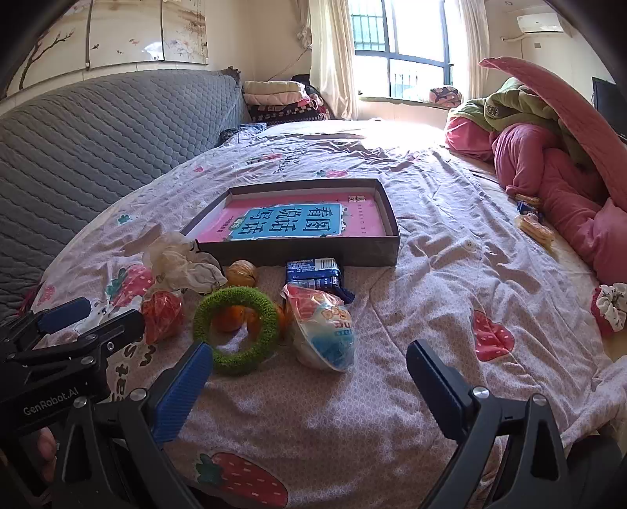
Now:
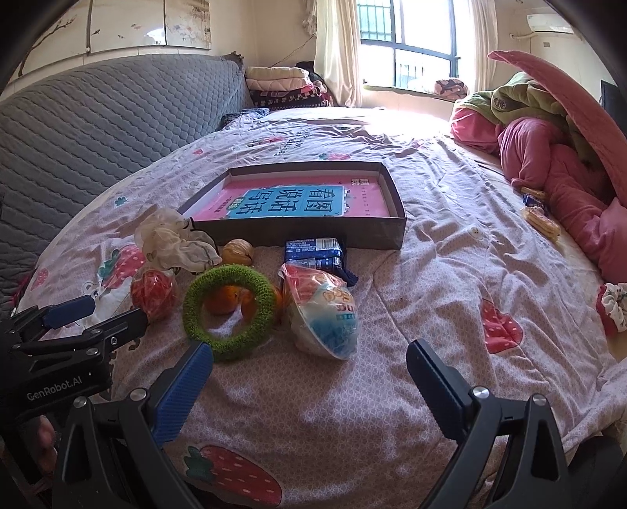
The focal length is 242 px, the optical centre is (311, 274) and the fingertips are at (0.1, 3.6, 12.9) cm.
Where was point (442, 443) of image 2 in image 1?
[435, 445]
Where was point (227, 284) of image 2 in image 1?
[233, 304]
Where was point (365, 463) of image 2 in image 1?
[364, 465]
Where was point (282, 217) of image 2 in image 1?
[282, 237]
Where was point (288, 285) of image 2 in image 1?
[289, 304]
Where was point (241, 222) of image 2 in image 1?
[244, 243]
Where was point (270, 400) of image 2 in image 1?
[275, 409]
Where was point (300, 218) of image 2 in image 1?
[299, 238]
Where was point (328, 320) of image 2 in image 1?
[327, 336]
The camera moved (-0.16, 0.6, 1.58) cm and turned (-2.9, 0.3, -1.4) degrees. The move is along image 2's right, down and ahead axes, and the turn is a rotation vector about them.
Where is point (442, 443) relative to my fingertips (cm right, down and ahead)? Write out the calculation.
Match in image 1: (435, 445)
Lens distortion: too large to triangulate
Depth by eye ≈ 11.0 cm
Right of the camera ≈ 8.5 cm
Down from the camera ≈ 11.0 cm
Offset = (right, down, depth) − fingertips = (8.5, 11.0, 11.0) − (0.1, 3.6, 12.9) = (8.4, 7.4, -1.9) cm
Between the fingers? no
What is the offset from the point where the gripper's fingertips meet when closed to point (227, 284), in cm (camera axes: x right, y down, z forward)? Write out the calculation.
Match in image 1: (233, 304)
Lens distortion: small
With the camera's turn undone = (233, 304) rotated by (2.9, -0.3, 1.4) degrees = (231, 290)
Shift in y = 290 − 284 = 6 px, too small to triangulate
Depth by eye ≈ 18.7 cm
Right of the camera ≈ -6.8 cm
Down from the camera ≈ 0.8 cm
Offset = (right, down, depth) − fingertips = (-6.8, 0.8, 18.7) − (0.1, 3.6, 12.9) = (-6.9, -2.8, 5.8) cm
Between the fingers? no
